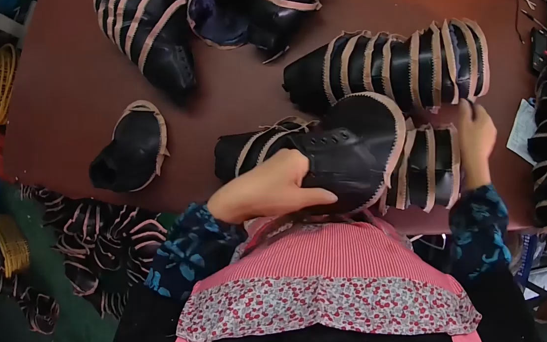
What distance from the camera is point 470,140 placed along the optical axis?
0.446 m

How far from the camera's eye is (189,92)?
2.331ft

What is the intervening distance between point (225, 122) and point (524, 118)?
0.784m

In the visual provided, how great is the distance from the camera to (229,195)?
1.134 feet

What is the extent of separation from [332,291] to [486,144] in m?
0.400

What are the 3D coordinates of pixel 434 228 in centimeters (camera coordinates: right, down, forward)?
(40.5, 15.5, 68.7)

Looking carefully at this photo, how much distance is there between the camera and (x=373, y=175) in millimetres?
411

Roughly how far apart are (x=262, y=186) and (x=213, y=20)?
55.3 centimetres

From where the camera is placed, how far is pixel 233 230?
0.357 metres

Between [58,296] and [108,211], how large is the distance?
1074 mm

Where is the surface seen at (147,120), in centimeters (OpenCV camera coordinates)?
(-31.9, -12.1, 71.3)

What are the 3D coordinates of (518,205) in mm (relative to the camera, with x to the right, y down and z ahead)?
(645, 113, 612)

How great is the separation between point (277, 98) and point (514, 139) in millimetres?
626

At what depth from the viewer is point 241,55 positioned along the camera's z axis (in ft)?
2.334

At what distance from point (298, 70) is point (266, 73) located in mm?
116

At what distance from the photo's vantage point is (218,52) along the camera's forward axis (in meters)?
0.715

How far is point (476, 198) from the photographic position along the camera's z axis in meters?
0.407

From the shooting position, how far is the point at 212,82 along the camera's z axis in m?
0.709
